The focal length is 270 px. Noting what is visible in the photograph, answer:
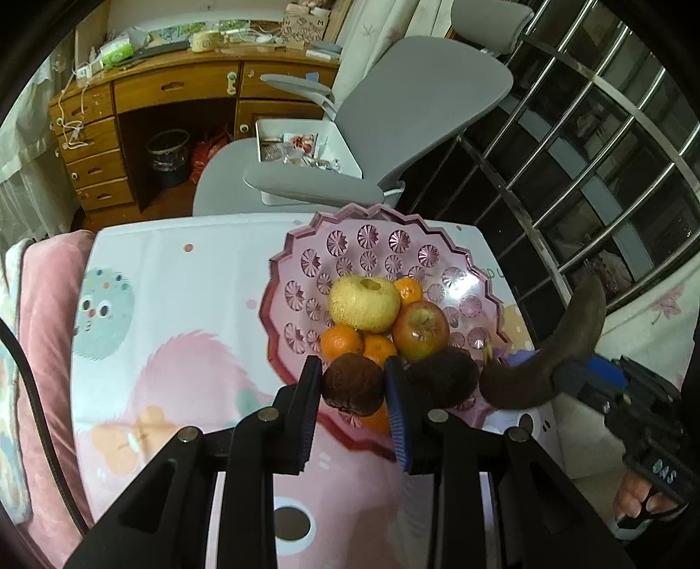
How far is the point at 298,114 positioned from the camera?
82.0 cm

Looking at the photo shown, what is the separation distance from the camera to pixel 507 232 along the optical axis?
1.790 ft

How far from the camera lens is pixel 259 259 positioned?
1.015 feet

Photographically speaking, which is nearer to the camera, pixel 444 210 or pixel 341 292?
pixel 341 292

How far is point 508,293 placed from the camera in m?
0.425

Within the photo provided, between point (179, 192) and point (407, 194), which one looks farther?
point (179, 192)

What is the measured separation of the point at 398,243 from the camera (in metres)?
0.332

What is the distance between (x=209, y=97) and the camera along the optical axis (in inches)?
25.63

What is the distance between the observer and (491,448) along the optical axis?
0.218 feet

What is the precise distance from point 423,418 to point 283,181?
359 mm

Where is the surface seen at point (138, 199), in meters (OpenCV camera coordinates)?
(-0.982, -0.453, 0.913)

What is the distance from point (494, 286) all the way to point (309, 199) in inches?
13.24

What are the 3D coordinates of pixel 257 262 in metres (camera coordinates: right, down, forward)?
(-0.109, -0.041, 0.307)

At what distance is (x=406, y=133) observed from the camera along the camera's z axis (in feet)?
1.531

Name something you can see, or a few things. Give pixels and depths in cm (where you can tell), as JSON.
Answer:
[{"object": "small table", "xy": [184, 280], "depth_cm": 26.7}, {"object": "pink scalloped plastic fruit bowl", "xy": [306, 267], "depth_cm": 27.1}, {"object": "brown fruit", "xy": [352, 384], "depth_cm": 11.1}, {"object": "pink cushion", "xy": [48, 307]}]

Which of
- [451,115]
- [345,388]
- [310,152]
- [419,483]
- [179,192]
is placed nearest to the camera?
[345,388]

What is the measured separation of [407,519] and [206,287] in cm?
34.0

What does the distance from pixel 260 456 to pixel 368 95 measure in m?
0.794
